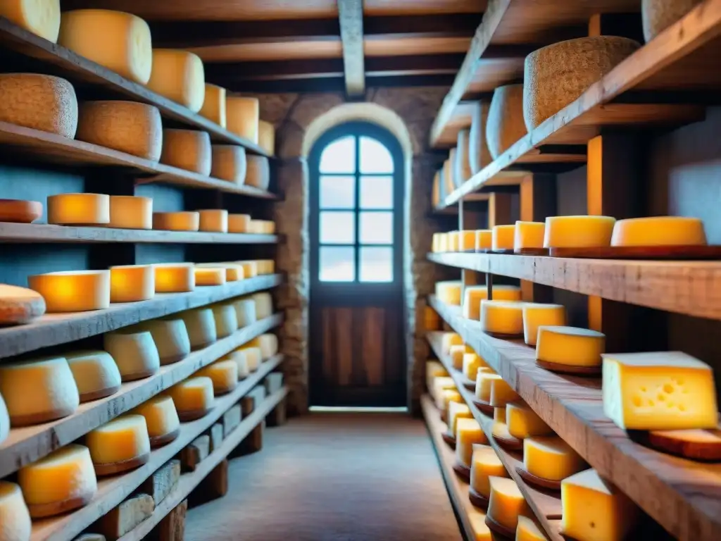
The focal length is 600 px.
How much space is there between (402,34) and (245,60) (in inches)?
49.7

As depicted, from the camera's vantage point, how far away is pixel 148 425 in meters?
2.46

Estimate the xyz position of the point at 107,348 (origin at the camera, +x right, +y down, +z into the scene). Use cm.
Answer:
(-98, 30, 234)

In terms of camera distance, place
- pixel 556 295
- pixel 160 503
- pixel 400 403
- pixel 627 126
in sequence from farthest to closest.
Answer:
pixel 400 403 > pixel 556 295 > pixel 160 503 > pixel 627 126

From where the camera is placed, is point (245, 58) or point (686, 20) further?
point (245, 58)

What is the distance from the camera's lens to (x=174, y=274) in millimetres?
2787

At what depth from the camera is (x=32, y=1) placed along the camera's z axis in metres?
1.90

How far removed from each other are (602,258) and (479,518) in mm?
1480

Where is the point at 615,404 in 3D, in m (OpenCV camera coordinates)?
(0.51, 0.27, 1.21)

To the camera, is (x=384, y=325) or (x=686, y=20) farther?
(x=384, y=325)

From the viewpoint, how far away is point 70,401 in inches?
73.0

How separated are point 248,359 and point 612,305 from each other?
2.59 m

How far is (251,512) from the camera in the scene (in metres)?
3.01

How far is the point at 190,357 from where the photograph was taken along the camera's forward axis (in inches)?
111

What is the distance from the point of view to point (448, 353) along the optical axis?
3701mm

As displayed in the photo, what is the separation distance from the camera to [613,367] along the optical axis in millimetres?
1231

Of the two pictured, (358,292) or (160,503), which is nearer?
(160,503)

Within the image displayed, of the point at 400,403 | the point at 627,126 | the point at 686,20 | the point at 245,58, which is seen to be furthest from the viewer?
the point at 400,403

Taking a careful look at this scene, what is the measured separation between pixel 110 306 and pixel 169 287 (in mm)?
562

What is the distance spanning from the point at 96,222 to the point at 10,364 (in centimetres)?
59

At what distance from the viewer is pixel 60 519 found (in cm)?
180

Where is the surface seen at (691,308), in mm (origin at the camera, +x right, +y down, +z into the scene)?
(471, 54, 859)

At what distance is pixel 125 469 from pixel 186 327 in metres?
0.93
